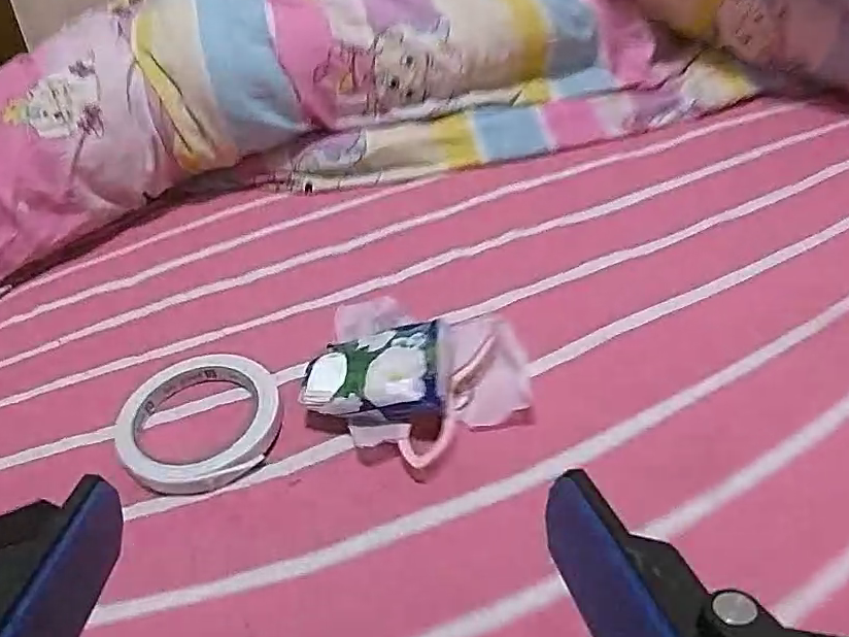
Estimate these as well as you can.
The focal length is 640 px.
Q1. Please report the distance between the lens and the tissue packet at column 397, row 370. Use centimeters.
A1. Looks like 32 centimeters.

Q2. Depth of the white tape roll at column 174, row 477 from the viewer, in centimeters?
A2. I'd say 33 centimeters.

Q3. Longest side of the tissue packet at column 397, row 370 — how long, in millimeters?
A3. It's about 81 millimeters long.

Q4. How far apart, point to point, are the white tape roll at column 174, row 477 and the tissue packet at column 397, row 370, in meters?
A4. Roughly 0.13 meters.

